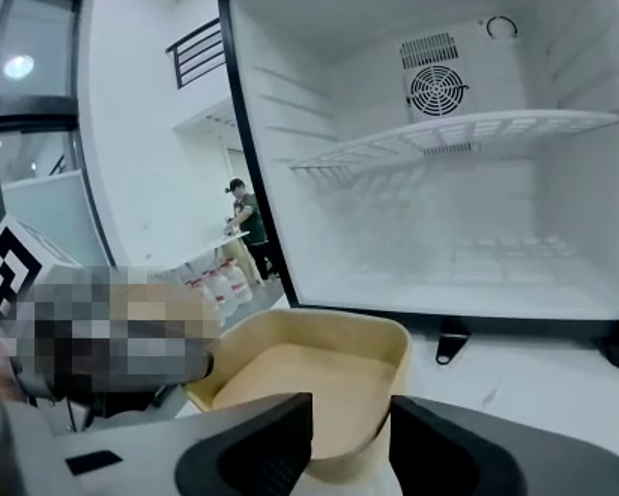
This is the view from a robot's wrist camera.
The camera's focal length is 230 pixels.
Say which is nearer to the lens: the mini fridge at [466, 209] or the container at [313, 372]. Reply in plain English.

The container, by the look of it.

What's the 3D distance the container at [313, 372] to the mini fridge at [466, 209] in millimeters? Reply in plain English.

Just about 340mm.

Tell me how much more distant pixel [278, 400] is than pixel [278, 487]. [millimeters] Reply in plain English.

Close to 28mm.

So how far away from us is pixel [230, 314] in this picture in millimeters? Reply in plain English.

2527mm from the camera.

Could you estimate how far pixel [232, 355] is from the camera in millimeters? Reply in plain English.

Looks like 190mm.

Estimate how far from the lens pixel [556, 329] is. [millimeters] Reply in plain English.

It's about 125mm away.

